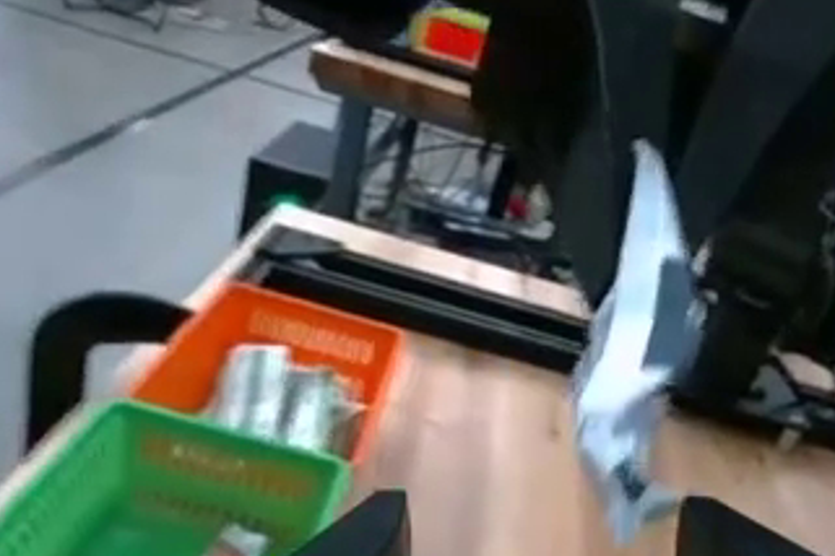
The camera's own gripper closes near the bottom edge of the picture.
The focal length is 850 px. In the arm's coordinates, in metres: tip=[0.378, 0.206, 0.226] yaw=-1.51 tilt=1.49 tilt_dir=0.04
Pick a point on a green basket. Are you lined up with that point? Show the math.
Green basket: at (94, 544)
Where the gripper would land if it went straight down: (561, 545)
Gap right in the image: about -0.141 m
Gap up in the image: about 0.211 m
Image right, in the arm's axes = (cos(yaw), sin(yaw)) = (cos(-1.51), sin(-1.51)) = (0.061, -0.998)
Image up, in the arm's axes = (-sin(yaw), cos(yaw)) = (0.998, 0.061)
Move = gap right * image right + gap up * image up = -0.141 * (0.061, -0.998) + 0.211 * (0.998, 0.061) = (0.202, 0.154) m
New position = tip + move = (0.378, 0.206) + (0.202, 0.154) = (0.580, 0.360) m
Length of the move = sqrt(0.202^2 + 0.154^2) = 0.254 m
Lined up (within 0.02 m)? 0.254 >= 0.02, so no
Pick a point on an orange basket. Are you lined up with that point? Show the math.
Orange basket: at (331, 339)
Where the gripper would land if it went straight down: (561, 545)
Gap right in the image: about -0.073 m
Gap up in the image: about 0.383 m
Image right, in the arm's axes = (cos(yaw), sin(yaw)) = (cos(-1.51), sin(-1.51)) = (0.061, -0.998)
Image up, in the arm's axes = (-sin(yaw), cos(yaw)) = (0.998, 0.061)
Move = gap right * image right + gap up * image up = -0.073 * (0.061, -0.998) + 0.383 * (0.998, 0.061) = (0.378, 0.096) m
New position = tip + move = (0.378, 0.206) + (0.378, 0.096) = (0.756, 0.302) m
Length of the move = sqrt(0.378^2 + 0.096^2) = 0.390 m
Lined up (within 0.02 m)? 0.390 >= 0.02, so no
